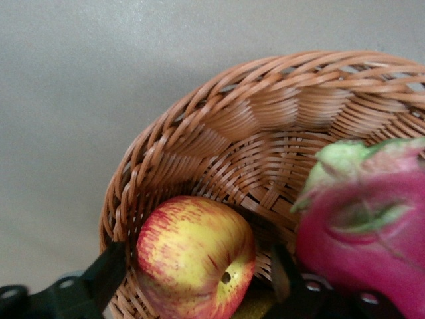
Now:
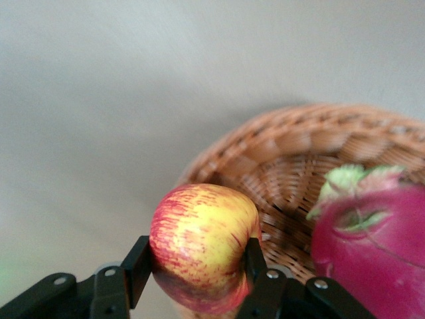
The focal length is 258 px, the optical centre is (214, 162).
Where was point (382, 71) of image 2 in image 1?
[383, 25]
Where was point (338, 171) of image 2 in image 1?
[335, 148]
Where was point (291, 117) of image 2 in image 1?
[272, 72]
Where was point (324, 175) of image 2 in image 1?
[313, 155]
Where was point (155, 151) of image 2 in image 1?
[100, 129]
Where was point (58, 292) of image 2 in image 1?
on the gripper
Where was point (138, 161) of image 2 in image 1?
[80, 142]
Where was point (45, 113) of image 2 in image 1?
out of view
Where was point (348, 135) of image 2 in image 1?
[348, 97]
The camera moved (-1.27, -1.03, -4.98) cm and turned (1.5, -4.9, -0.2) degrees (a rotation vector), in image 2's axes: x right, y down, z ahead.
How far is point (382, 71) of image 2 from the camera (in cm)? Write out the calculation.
In image 1: (383, 25)
Lens distortion: small
Corrected for the turn = (383, 25) rotated by (-1.5, 4.9, 0.2) degrees = (414, 26)
Disparity in y = 26 - 71 = -45 px
Pixels from centre = 26 - 162 = -136 px
Depth = (focal length * move down - pixels from centre * move ahead) / disparity = (258 * (-1.03) - (-136) * (-4.98)) / (-45) = (-265.74 - 677.28) / (-45) = -943.02 / (-45) = 21.0 cm
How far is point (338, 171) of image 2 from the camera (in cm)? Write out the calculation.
In image 1: (335, 148)
Lens distortion: small
Corrected for the turn = (335, 148) rotated by (-1.5, 4.9, 0.2) degrees = (363, 155)
Disparity in x = 363 - 338 = 25 px
Pixels from centre = 363 - 214 = 149 px
Depth = (focal length * move right - pixels from centre * move ahead) / disparity = (258 * (-1.27) - 149 * (-4.98)) / 25 = (-327.66 - (-742.02)) / 25 = 414.36 / 25 = 16.6 cm
